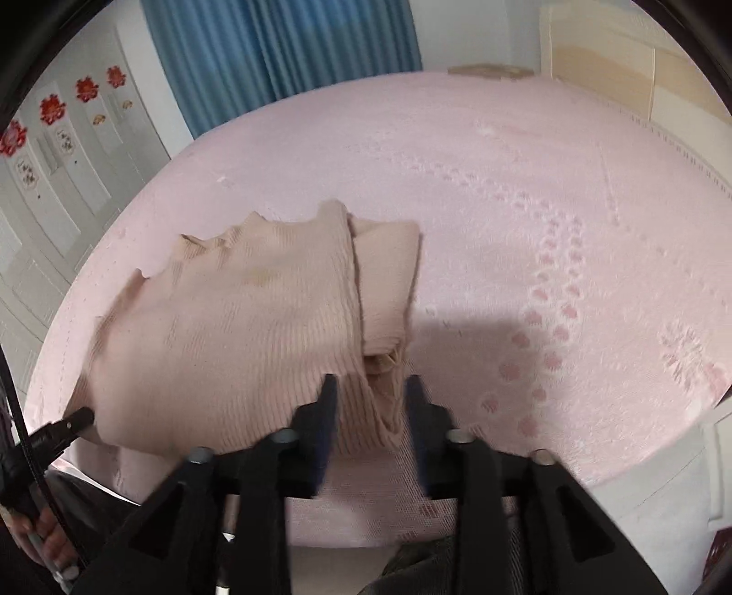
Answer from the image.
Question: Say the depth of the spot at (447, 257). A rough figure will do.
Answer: 24 centimeters, roughly.

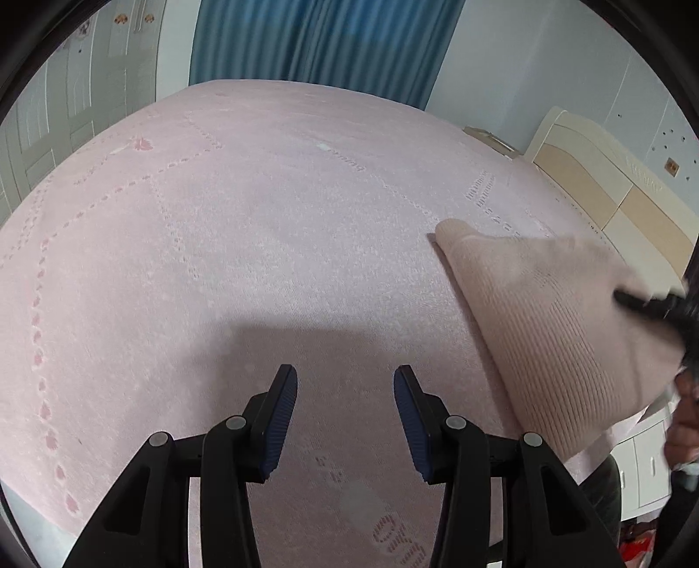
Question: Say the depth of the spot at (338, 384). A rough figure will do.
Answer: 18 centimeters, roughly.

